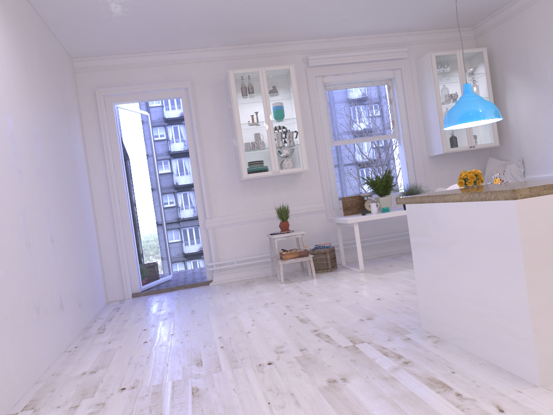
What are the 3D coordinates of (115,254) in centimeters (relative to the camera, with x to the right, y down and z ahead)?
(-195, 57, 580)

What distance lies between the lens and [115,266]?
580 cm

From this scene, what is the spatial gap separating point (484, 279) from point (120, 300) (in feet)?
15.1

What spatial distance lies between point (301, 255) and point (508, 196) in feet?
11.4

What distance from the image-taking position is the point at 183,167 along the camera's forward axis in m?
9.25

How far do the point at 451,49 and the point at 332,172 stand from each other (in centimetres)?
243

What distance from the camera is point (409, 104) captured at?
21.4ft

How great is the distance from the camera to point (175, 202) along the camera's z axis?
9210mm

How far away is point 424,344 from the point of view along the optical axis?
2746 mm

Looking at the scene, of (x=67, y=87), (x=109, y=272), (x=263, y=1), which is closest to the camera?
(x=263, y=1)

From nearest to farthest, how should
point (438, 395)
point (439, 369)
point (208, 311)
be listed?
point (438, 395) < point (439, 369) < point (208, 311)

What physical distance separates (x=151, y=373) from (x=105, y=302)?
2.99 meters

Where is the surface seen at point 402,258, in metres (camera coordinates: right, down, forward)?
(1.57, 0.63, 6.01)

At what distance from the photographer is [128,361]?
3211 mm

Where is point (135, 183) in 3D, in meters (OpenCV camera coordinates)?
(-1.86, -0.32, 6.32)

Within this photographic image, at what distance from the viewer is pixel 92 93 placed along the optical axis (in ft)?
18.9

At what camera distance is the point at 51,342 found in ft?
11.4

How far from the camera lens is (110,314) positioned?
195 inches

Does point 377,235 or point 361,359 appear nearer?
point 361,359

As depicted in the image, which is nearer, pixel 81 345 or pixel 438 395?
pixel 438 395

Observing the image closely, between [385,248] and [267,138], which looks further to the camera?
[385,248]

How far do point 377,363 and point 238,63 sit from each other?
455cm

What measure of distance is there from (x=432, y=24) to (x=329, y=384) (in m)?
5.39
